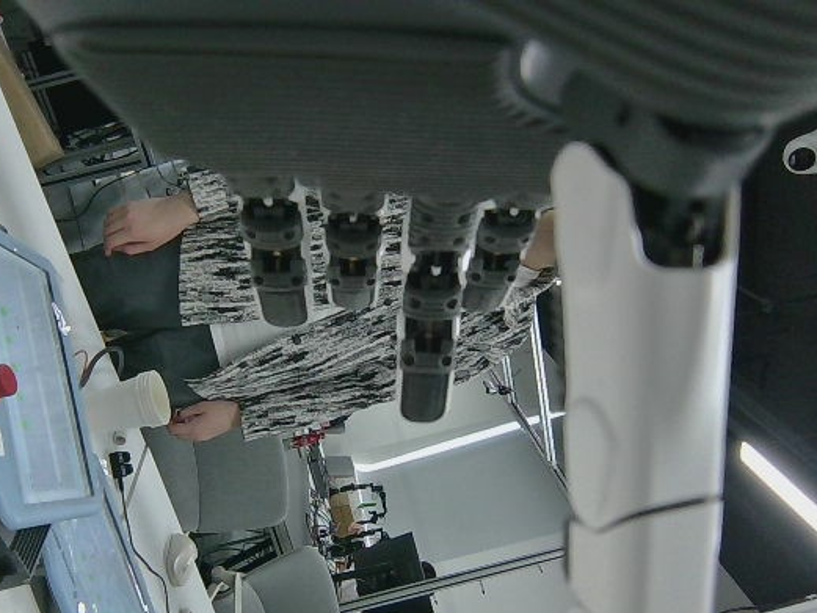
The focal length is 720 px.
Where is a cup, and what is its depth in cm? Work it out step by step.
Location: (135, 403)
Edges: (122, 381), (132, 428)
Apparent span = √((132 - 122)² + (428 - 381)²) = 48 px
Real span ≈ 7.0 cm
Depth = focal length · real span / apparent span = 720 · 7.0 / 48 = 105.0 cm
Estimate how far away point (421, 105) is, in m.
0.081
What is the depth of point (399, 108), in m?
0.082
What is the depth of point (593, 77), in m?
0.067
